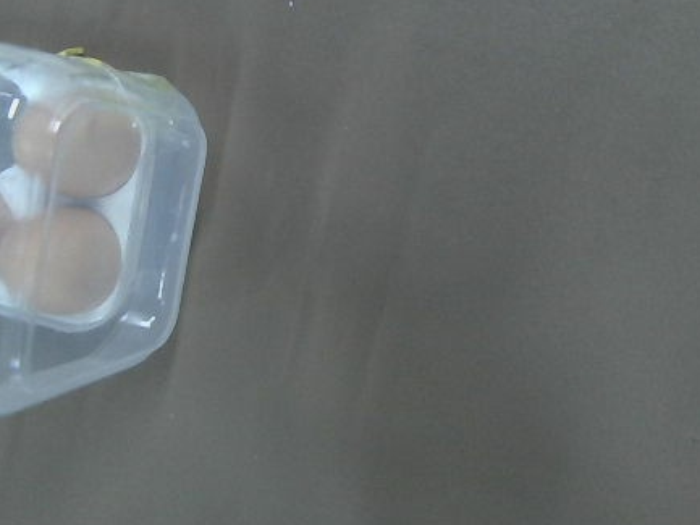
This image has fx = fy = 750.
1. If I'm looking through this camera, how far away is the surface at (x=115, y=412)? Tell me briefly.
About 33.8 cm from the camera.
2. Which is closest to the camera between the surface at (x=631, y=123) and the surface at (x=173, y=373)? Tell me briefly.
Going with the surface at (x=631, y=123).
3. distance the surface at (x=173, y=373) and the surface at (x=440, y=415)
Tell me briefly.
Estimated: 11.7 cm.
